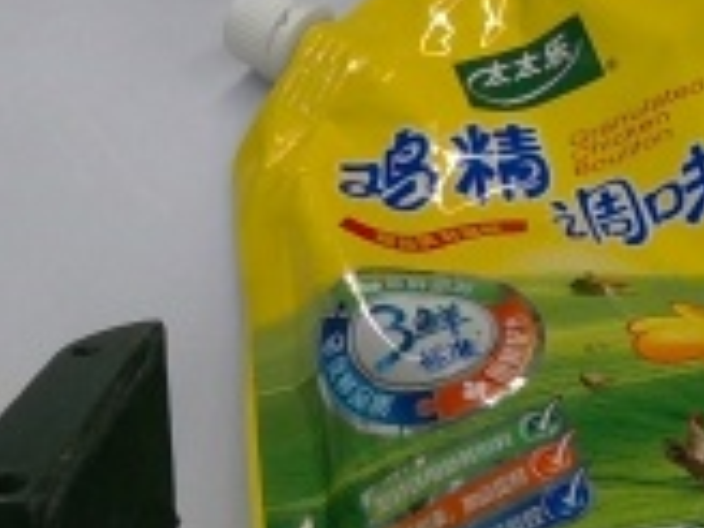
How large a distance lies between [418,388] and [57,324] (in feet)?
0.293

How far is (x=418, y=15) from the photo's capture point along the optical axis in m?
0.241

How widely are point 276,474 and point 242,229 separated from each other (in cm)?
6.8

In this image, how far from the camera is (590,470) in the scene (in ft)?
0.453

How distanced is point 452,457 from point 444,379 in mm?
15

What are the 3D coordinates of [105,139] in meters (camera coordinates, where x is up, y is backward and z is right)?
(0.031, -0.239, -0.063)

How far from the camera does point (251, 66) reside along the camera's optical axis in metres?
0.242

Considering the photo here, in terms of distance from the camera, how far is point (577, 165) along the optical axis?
8.19 inches

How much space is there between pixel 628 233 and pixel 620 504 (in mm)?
75

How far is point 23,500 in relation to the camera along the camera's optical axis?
6.4 cm

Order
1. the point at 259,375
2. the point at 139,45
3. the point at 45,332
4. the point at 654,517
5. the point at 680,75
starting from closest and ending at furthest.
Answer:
the point at 654,517 → the point at 259,375 → the point at 45,332 → the point at 680,75 → the point at 139,45

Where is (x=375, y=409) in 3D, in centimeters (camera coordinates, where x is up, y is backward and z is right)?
(-2.4, -15.2, 0.4)

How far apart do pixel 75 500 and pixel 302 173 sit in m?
0.143

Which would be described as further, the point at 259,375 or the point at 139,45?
the point at 139,45

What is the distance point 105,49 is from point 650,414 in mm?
186

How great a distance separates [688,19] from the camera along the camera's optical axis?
0.232 m

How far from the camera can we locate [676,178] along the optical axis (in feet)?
0.663

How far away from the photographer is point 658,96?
218 mm

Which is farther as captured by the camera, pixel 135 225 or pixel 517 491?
pixel 135 225

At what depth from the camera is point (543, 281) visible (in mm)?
177

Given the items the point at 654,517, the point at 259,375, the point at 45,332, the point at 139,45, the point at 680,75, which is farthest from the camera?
the point at 139,45

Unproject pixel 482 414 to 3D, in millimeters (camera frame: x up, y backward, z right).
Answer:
(-24, -148, 21)

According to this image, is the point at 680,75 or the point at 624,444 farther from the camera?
the point at 680,75
